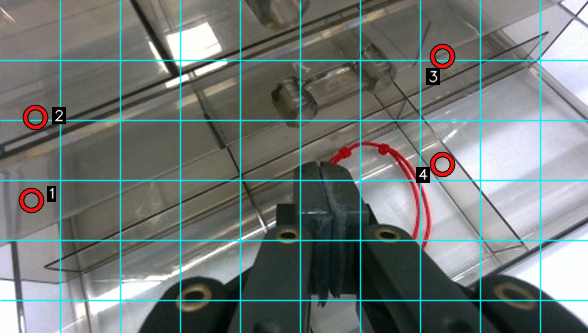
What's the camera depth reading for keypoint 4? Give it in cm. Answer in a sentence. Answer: From where the picture was taken, keypoint 4 is about 12.9 centimeters away.
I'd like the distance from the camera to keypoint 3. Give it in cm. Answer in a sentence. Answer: Keypoint 3 sits 15.1 centimeters from the camera.
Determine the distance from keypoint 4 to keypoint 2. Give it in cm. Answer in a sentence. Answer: Going straight from keypoint 4 to keypoint 2 covers 13.6 centimeters.
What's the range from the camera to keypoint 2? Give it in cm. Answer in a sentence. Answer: The camera sees keypoint 2 at a depth of 6.0 centimeters.
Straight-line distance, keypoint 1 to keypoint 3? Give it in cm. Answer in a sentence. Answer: Between keypoint 1 and keypoint 3, the distance is 17.3 centimeters.
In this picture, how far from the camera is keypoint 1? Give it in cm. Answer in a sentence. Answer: The distance from the camera to keypoint 1 is 7.8 centimeters.
